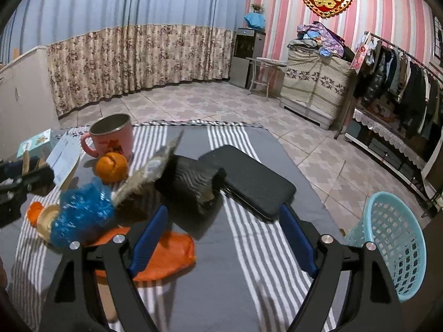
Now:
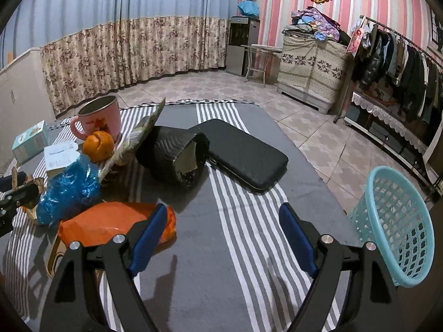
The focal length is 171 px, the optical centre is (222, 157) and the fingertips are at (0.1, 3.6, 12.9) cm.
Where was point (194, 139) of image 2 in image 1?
[215, 174]
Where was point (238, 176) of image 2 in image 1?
[251, 206]
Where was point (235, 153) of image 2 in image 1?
[248, 183]
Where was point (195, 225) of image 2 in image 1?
[213, 251]
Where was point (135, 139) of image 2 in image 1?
[154, 171]
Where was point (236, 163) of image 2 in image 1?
[249, 192]
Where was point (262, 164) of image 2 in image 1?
[272, 194]
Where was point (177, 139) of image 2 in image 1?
[199, 174]
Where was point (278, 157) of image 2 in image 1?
[287, 187]
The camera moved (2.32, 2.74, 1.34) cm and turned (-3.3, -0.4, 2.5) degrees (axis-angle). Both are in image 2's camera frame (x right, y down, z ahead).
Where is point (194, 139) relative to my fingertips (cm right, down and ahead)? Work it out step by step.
In image 1: (215, 174)
Lens distortion: small
Without the rotation = (215, 174) rotated by (3.3, 0.4, -2.5) degrees = (217, 164)
Parallax in y = 164 - 139 = 25 px
Pixels from centre = 164 - 157 = 7 px
Depth = (focal length × move down - pixels from centre × move ahead) / parallax = (171 × 2.74 - 7 × 1.34) / 25 = (468.54 - 9.38) / 25 = 459.16 / 25 = 18.4 cm
Right of the camera = (x - centre x) × depth / focal length = (194 - 222) × 18.4 / 171 = -3.0 cm
Down from the camera = (y - centre y) × depth / focal length = (139 - 157) × 18.4 / 171 = -1.9 cm
Offset = (right, down, depth) - fingertips = (-3.0, -1.9, 18.4) - (0.1, 3.6, 12.9) = (-3.1, -5.5, 5.5) cm
Would the fingertips close on that exact spot? no
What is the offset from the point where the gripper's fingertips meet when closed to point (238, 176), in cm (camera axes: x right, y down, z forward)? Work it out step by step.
In image 1: (251, 206)
Lens distortion: too large to triangulate
Depth by eye ≈ 21.1 cm
Right of the camera = (x - centre x) × depth / focal length = (238 - 222) × 21.1 / 171 = 2.0 cm
Down from the camera = (y - centre y) × depth / focal length = (176 - 157) × 21.1 / 171 = 2.3 cm
Offset = (right, down, depth) - fingertips = (2.0, 2.3, 21.1) - (0.1, 3.6, 12.9) = (1.9, -1.3, 8.2) cm
Would the fingertips close on that exact spot? no
